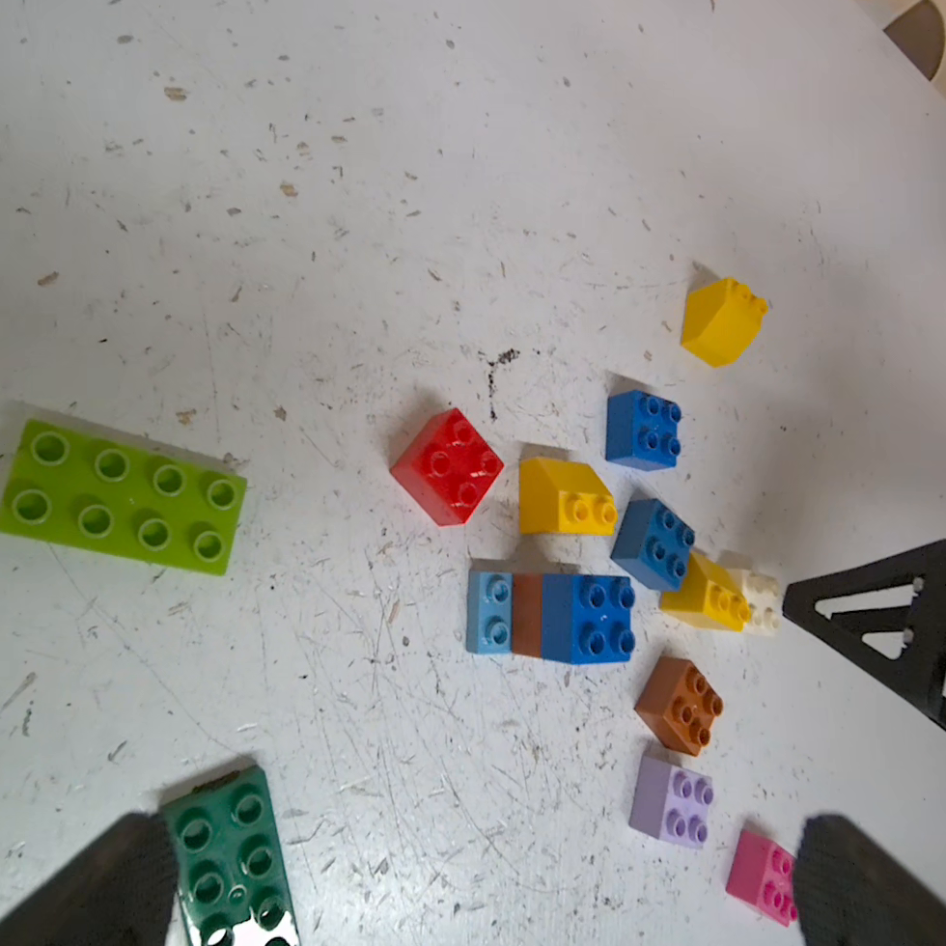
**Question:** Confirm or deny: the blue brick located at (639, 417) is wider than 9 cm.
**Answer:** no

